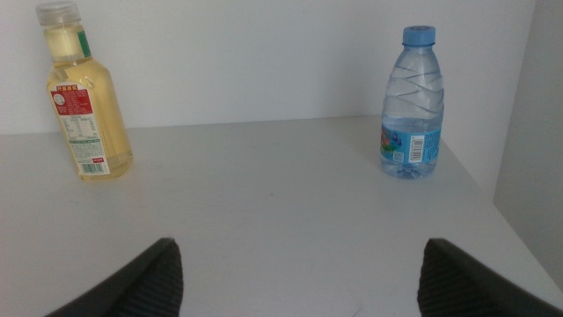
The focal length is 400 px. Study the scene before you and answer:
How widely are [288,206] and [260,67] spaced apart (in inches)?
10.13

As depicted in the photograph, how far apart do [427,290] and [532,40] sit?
1.883 ft

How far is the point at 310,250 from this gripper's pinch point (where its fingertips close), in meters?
0.259

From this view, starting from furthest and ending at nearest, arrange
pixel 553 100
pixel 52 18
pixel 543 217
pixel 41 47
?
pixel 41 47
pixel 543 217
pixel 553 100
pixel 52 18

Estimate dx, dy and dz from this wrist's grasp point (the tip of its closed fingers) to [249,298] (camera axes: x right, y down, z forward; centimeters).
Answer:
(-3.3, 8.3, 20.5)

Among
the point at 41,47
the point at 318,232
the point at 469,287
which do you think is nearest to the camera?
the point at 469,287

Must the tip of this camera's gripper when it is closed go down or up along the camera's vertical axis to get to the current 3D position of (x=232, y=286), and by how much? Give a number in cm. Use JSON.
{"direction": "down", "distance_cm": 7.7}

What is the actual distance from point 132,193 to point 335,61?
34.3 centimetres

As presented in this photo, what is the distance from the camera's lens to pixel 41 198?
47.5cm

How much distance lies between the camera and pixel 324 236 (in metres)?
0.388

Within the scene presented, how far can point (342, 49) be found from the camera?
1.940 ft

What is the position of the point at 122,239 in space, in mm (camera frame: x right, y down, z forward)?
(-159, 82, 399)

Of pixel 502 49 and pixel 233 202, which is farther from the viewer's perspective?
pixel 502 49

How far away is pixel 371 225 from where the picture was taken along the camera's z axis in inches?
15.68

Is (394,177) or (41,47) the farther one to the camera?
(41,47)

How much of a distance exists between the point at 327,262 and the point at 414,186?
0.165 meters

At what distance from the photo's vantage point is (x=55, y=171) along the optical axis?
1.752 feet

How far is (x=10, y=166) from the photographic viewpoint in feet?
1.799

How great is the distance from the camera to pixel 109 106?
1.559ft

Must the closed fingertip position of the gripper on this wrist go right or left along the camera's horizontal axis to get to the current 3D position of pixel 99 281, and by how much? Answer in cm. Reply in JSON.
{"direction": "left", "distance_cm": 16.5}

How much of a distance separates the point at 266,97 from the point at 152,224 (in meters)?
0.289

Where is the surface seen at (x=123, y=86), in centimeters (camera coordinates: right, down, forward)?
(-24.5, -11.0, 62.1)

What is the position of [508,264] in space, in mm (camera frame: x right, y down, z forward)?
(194, 91, 342)

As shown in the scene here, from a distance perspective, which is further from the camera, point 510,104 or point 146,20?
point 510,104

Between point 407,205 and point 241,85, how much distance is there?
1.051ft

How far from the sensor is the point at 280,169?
1.674ft

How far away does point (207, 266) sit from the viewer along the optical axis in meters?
0.359
